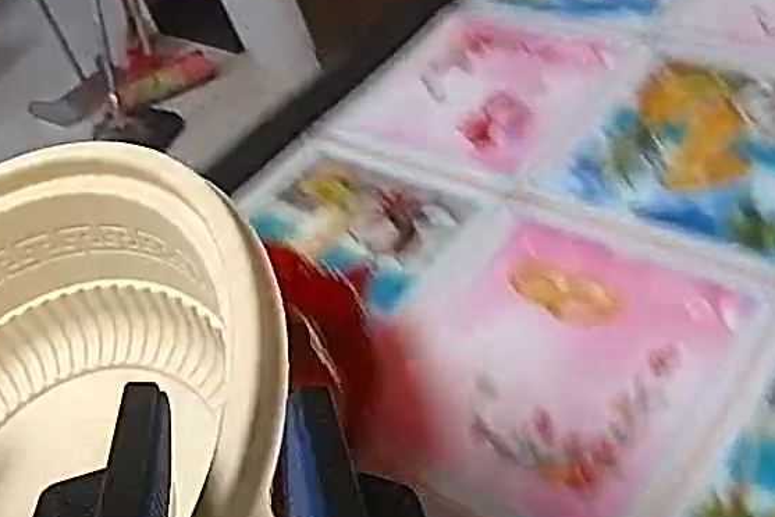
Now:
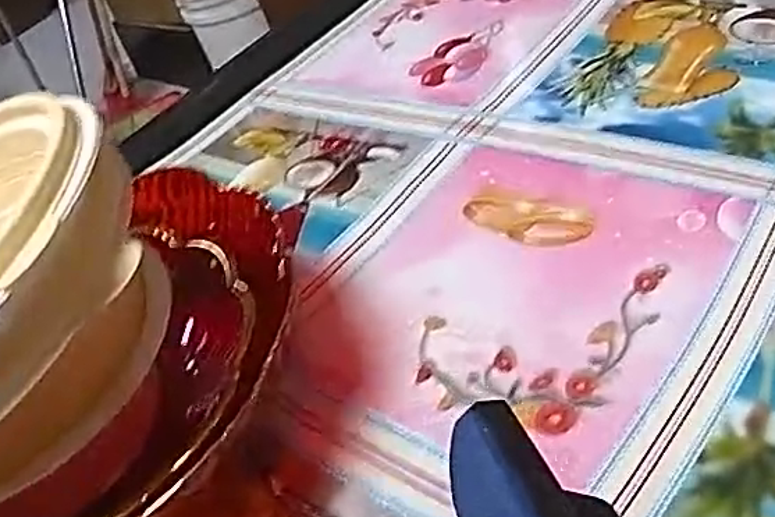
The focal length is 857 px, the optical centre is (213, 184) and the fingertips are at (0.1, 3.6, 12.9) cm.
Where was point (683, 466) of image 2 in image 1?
out of view
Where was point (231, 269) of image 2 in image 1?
[317, 336]
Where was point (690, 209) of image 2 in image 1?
[700, 298]
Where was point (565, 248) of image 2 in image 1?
[594, 326]
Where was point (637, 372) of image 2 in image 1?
[647, 444]
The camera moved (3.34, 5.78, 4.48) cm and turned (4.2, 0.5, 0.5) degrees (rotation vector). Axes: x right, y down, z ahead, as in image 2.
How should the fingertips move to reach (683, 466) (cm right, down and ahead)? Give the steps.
Same point in image 1: out of view, so can't triangulate
Depth ≈ 18.6 cm
Right of the camera ≈ 12.0 cm
Down from the camera ≈ 7.2 cm
Offset = (right, down, depth) − fingertips = (12.0, 7.2, 18.6) − (0.1, 3.6, 12.9) = (11.9, 3.6, 5.7) cm
Between the fingers? no
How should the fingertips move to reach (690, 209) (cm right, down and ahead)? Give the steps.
Same point in image 1: (700, 298)
Lens distortion: too large to triangulate
Depth ≈ 25.6 cm
Right of the camera ≈ 16.1 cm
Down from the camera ≈ 0.8 cm
Offset = (right, down, depth) − fingertips = (16.1, 0.8, 25.6) − (0.1, 3.6, 12.9) = (16.0, -2.8, 12.7) cm
Between the fingers? no
